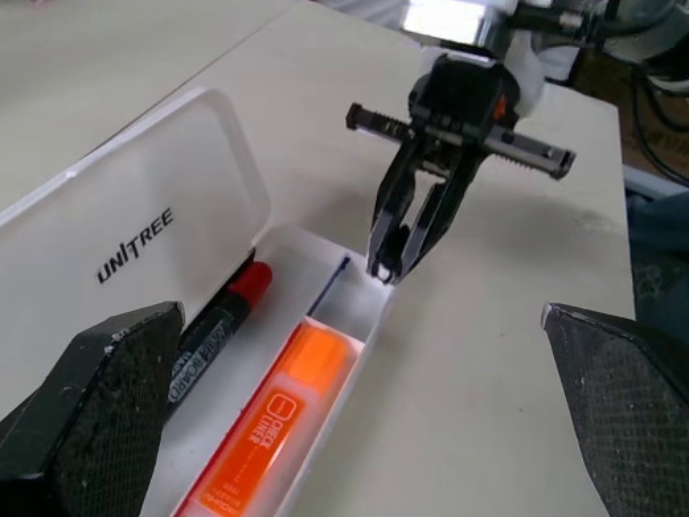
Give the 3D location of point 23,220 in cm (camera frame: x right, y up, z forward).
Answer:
(-12.0, 1.4, 18.8)

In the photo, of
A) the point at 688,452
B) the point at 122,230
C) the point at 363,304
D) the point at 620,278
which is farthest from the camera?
the point at 620,278

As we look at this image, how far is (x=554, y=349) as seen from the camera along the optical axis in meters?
0.100

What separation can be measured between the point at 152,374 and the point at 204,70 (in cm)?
44.6

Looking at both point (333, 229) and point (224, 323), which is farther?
point (333, 229)

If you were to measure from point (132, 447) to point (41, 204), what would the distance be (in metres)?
0.155

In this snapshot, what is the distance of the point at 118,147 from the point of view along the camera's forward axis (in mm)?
225

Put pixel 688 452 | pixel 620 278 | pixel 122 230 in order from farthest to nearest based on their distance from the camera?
pixel 620 278, pixel 122 230, pixel 688 452

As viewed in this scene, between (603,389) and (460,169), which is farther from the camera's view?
(460,169)

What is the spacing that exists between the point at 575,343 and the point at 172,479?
0.617 ft

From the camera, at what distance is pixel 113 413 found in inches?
2.67

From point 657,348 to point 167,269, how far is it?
224mm

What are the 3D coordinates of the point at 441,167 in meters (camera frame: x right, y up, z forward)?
(0.050, 0.048, 0.280)

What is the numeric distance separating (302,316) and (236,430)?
0.087 m

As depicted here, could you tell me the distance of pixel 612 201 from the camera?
473 millimetres

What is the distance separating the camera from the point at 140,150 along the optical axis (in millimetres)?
240

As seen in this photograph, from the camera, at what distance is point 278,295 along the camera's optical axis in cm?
30.4

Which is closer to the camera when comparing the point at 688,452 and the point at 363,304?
the point at 688,452

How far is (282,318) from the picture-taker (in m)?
0.294

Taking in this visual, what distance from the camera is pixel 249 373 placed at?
0.869 ft

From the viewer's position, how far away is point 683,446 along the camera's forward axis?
64 millimetres

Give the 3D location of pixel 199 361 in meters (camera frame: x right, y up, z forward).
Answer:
(-0.069, -0.049, 0.245)

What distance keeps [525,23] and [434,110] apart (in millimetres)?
53
